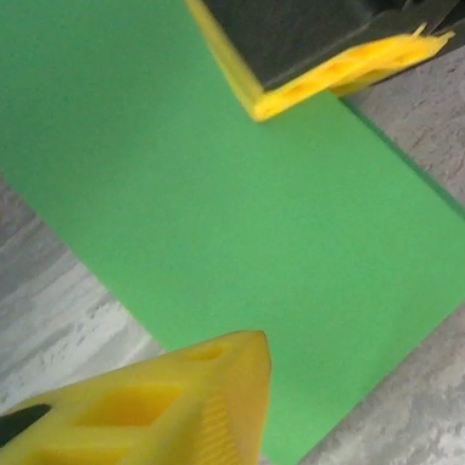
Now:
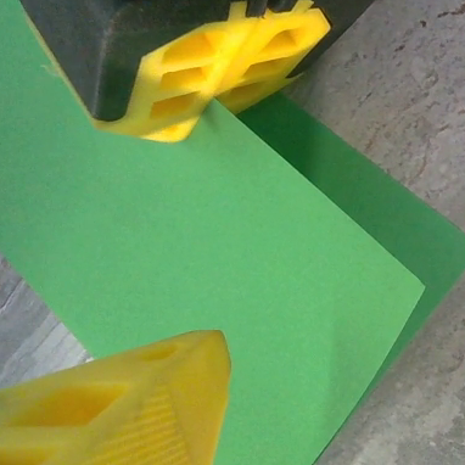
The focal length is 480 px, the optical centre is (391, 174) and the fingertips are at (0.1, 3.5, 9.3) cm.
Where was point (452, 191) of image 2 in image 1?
out of view
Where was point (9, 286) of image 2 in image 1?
[13, 225]
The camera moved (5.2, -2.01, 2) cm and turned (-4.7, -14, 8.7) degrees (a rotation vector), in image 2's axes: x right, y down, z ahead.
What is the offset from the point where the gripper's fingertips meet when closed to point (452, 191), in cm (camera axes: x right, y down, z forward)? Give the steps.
In image 1: out of view, so can't triangulate
Depth: about 13.1 cm
Right of the camera = (x - centre x) * depth / focal length = (452 - 391) * 13.1 / 480 = 1.7 cm
Down from the camera = (y - centre y) * depth / focal length = (191 - 174) * 13.1 / 480 = 0.5 cm
From the fingertips = (right, down, depth) - fingertips = (1.7, 0.5, 13.1) - (0.1, 3.5, 9.3) = (1.6, -3.0, 3.8) cm
Between the fingers? no
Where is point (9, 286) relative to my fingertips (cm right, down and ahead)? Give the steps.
In image 1: (13, 225)
Lens distortion: small
With the camera's turn undone = (13, 225) rotated by (4.7, 14, -8.7) degrees = (184, 221)
Disparity in x = 184 - 9 = 175 px
Pixels from centre = 184 - 391 = -207 px
Depth = (focal length * move right - pixels from centre * move ahead) / disparity = (480 * 5.2 - (-207) * 2) / 175 = (2496 - (-414)) / 175 = 2910 / 175 = 16.6 cm
Right of the camera: about -13.5 cm
Down from the camera: about 3.9 cm
From the fingertips = (right, down, depth) - fingertips = (-13.5, 3.9, 16.6) - (0.1, 3.5, 9.3) = (-13.6, 0.4, 7.3) cm
Between the fingers? no
